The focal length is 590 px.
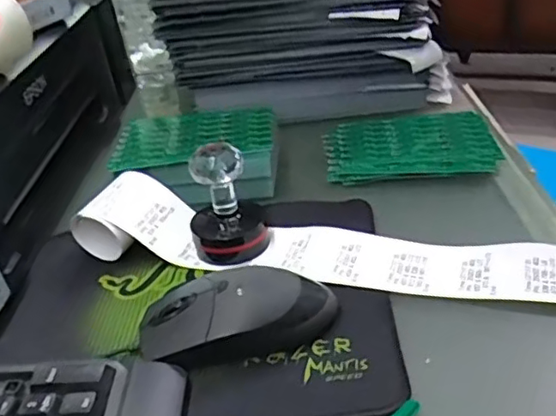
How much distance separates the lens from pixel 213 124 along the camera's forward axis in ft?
1.765

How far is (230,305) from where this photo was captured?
0.332 m

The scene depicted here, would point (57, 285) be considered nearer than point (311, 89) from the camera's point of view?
Yes

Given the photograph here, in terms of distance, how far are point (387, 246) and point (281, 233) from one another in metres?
0.081

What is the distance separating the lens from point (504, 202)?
17.70 inches

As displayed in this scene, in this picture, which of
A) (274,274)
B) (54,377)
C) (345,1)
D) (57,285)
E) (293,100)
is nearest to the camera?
(54,377)

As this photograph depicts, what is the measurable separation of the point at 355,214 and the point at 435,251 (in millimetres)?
70

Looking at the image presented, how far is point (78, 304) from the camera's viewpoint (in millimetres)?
408

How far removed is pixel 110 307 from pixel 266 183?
0.159 m

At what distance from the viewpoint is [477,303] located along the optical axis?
35.2 cm

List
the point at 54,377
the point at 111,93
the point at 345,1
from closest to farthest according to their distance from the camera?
1. the point at 54,377
2. the point at 345,1
3. the point at 111,93

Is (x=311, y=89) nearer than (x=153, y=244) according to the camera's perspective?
No

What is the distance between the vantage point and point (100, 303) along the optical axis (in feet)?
1.334

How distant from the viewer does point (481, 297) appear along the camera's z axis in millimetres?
353

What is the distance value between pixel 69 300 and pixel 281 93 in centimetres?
30.2

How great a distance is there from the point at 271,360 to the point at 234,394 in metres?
0.031

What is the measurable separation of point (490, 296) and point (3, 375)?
10.90 inches

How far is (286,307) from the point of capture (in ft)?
1.098

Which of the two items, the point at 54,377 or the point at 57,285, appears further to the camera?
the point at 57,285

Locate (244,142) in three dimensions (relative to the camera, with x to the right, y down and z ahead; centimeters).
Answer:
(-2.7, -5.3, 49.9)

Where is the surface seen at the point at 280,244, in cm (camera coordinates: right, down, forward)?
(0.2, 2.7, 43.2)

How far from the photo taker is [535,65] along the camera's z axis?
2.102 m

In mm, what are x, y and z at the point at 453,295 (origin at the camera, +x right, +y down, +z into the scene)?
(110, 55, 360)
